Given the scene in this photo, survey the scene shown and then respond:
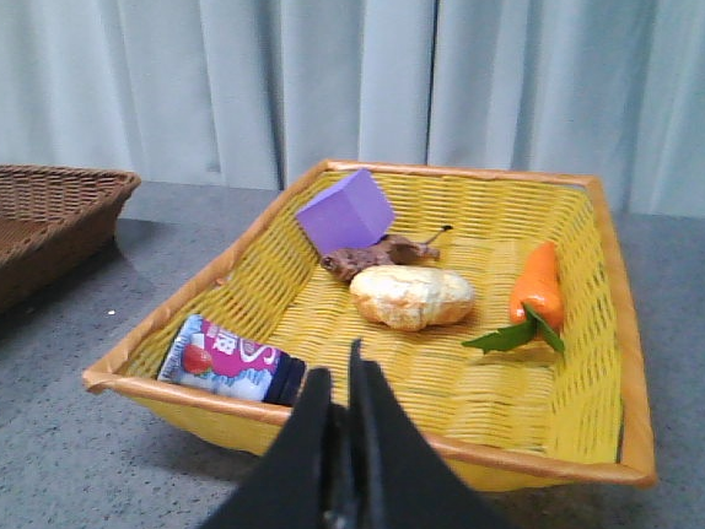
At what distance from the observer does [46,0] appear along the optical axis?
0.77 m

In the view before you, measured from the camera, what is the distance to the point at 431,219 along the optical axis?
2.077 feet

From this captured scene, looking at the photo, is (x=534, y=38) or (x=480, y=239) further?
(x=534, y=38)

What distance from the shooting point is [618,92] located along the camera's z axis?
2.220 feet

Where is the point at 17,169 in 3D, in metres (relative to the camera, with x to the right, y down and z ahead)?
(-0.380, -0.107, 0.678)

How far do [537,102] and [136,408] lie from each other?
542 mm

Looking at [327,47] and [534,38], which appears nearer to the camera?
[534,38]

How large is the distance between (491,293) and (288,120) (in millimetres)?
377

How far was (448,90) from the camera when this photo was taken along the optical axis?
0.70 m

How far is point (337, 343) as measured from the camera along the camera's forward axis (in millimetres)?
469

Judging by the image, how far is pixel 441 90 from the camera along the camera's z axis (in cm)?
70.4

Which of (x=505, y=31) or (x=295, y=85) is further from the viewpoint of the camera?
(x=295, y=85)

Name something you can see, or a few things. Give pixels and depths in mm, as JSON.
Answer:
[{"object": "carrot", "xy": [536, 284], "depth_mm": 467}, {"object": "bread roll", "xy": [413, 296], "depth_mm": 448}, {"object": "yellow basket", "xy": [485, 403], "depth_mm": 404}, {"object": "pink-labelled bottle", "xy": [229, 362], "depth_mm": 349}, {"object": "brown scrap", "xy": [375, 255], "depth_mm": 530}]

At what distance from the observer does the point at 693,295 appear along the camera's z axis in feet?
1.81

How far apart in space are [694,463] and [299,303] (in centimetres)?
30.3

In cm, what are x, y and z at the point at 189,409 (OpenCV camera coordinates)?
(-8.5, 7.6, 31.9)

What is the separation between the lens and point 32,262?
51.6 centimetres

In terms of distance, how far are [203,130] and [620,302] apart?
59.0cm
